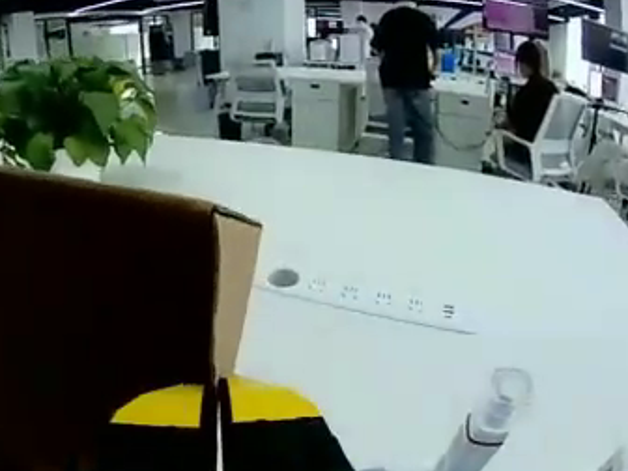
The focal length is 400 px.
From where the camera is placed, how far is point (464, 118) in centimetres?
275.2

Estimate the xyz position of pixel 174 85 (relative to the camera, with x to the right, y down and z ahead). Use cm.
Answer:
(-182.0, -205.0, 480.0)

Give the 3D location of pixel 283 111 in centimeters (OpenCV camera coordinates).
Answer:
(-23.3, -103.5, 317.4)

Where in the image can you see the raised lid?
[55,309]

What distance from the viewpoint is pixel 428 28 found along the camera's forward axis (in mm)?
2343

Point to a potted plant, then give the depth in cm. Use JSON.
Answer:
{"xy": [60, 111], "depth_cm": 51.2}

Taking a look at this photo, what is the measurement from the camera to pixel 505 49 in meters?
2.644

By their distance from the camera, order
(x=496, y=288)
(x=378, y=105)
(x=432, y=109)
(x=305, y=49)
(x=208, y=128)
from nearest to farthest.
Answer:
(x=496, y=288), (x=432, y=109), (x=378, y=105), (x=208, y=128), (x=305, y=49)

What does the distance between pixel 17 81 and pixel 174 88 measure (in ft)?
15.928

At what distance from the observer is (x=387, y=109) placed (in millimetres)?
2698

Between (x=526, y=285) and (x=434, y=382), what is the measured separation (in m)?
0.249

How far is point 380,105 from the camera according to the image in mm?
2957

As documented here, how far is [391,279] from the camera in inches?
20.23

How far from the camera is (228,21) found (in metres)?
4.922

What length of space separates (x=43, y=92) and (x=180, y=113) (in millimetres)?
4430

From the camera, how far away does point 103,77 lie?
1.846ft

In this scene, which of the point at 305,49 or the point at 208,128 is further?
the point at 305,49

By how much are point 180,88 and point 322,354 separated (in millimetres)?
5172

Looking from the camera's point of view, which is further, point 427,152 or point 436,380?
point 427,152
